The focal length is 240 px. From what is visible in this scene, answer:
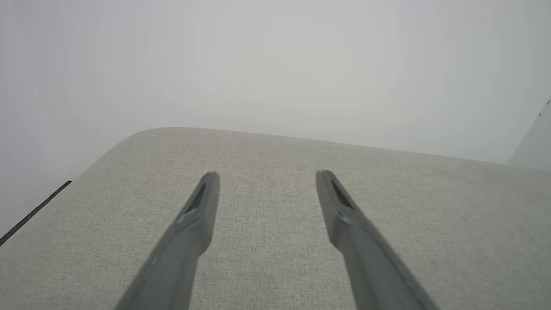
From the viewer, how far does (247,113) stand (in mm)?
624

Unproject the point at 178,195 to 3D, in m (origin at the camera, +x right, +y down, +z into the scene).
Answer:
(-0.120, 0.049, 0.300)

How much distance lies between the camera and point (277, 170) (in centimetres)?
35.3

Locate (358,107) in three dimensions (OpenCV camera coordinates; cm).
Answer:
(21.2, -12.3, 62.4)

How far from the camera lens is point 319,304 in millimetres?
212

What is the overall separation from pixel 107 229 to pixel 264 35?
465 millimetres

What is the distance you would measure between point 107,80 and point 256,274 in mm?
599

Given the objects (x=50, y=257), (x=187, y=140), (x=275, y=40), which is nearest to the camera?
(x=50, y=257)

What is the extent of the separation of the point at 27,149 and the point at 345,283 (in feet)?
2.634

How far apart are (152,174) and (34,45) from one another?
0.522 metres

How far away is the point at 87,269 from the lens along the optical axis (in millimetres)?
215

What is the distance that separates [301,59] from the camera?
0.556 m

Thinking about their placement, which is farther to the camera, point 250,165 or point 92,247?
point 250,165

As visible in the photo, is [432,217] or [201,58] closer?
[432,217]

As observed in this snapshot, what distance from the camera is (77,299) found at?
0.634 feet

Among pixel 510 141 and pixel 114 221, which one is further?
pixel 510 141

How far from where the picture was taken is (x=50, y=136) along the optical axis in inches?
25.31

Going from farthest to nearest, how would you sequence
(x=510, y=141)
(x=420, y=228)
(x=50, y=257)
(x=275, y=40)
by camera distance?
(x=510, y=141) > (x=275, y=40) > (x=420, y=228) > (x=50, y=257)

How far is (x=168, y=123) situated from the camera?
0.634 meters

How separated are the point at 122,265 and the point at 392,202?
0.307 meters

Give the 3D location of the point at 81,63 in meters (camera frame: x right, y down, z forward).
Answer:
(-0.465, -0.219, 0.543)

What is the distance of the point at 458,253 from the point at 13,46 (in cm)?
90.7

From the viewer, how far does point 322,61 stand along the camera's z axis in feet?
1.836
